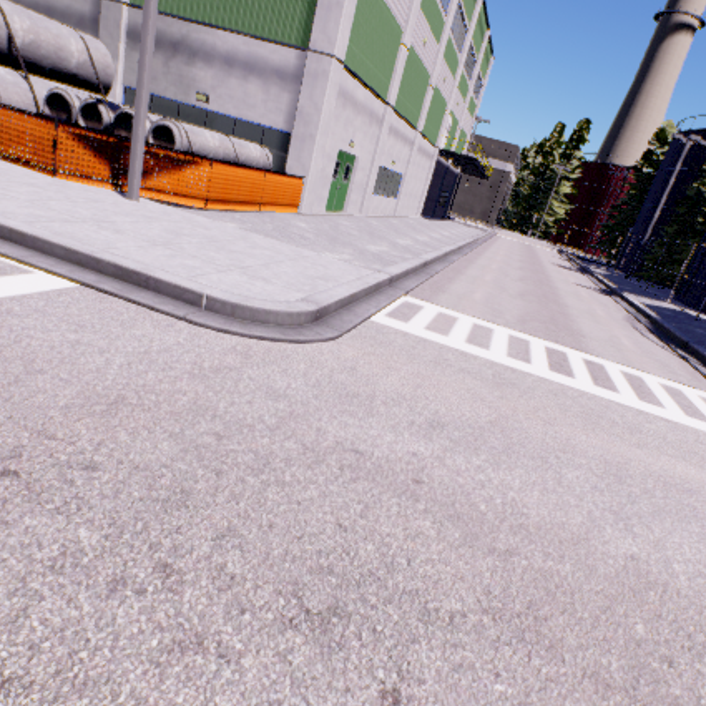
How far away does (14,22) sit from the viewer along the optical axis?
16.2m

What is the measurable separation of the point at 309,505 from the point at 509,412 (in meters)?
3.35

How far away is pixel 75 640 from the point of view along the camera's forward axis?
2.12 meters

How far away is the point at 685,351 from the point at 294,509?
13.7 m

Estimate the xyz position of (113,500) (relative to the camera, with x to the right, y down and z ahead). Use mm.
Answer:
(-1343, 841, 2978)

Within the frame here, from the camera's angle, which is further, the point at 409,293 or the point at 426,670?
the point at 409,293

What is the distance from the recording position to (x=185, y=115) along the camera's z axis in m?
20.6

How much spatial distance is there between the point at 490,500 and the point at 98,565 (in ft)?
8.98

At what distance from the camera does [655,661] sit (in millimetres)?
2775

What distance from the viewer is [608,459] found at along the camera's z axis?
17.8 feet

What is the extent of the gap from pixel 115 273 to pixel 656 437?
7.03m

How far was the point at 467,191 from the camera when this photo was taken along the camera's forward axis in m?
78.9

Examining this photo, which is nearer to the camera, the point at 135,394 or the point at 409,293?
the point at 135,394

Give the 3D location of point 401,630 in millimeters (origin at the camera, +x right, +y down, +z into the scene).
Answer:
(246, 1402, 2566)

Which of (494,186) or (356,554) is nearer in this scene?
(356,554)

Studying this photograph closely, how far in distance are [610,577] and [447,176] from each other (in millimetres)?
51615

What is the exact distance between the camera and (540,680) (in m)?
2.47

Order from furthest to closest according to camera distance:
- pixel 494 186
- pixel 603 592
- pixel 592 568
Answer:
1. pixel 494 186
2. pixel 592 568
3. pixel 603 592

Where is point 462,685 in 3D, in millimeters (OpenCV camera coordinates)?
(512, 1549, 2340)

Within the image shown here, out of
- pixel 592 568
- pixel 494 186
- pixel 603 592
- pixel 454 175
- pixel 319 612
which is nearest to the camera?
pixel 319 612

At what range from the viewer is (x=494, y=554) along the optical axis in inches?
133

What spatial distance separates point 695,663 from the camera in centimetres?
284

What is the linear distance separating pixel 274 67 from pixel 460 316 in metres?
13.3
